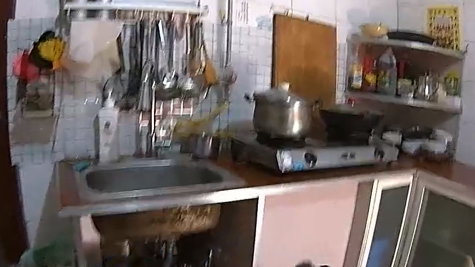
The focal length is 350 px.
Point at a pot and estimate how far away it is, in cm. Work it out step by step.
Pixel: (282, 113)
Endpoints: (253, 122), (312, 106)
Size in pixels = sqrt((312 - 253)**2 + (122 - 106)**2) = 61 px
Actual size ~ 24.0 cm
Distance = focal length * actual size / size in pixels = 350 * 24.0 / 61 = 137.7 cm
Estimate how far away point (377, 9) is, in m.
1.843
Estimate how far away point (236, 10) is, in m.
1.481
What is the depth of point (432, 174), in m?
1.358
